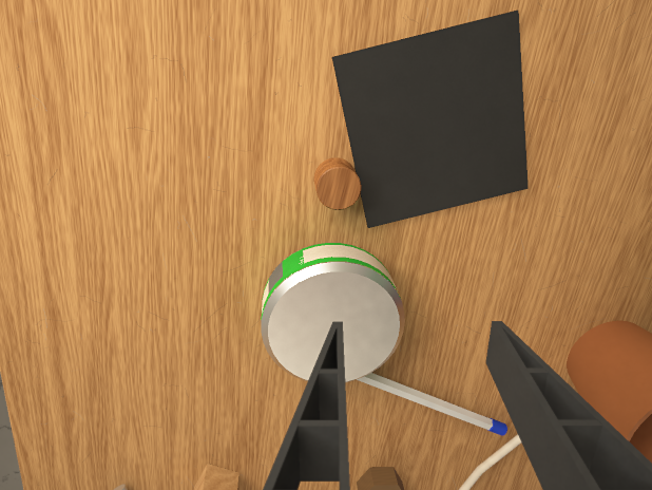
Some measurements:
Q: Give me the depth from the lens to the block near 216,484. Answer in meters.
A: Approximately 0.350 meters.
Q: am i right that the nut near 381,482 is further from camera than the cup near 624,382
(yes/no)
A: Yes.
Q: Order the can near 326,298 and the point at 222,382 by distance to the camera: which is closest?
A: The can near 326,298.
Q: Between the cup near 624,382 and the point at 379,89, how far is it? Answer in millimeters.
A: Approximately 226 millimeters.
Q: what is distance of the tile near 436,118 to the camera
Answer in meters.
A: Approximately 0.270 meters.
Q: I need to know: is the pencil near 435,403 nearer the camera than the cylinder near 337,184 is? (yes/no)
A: No.
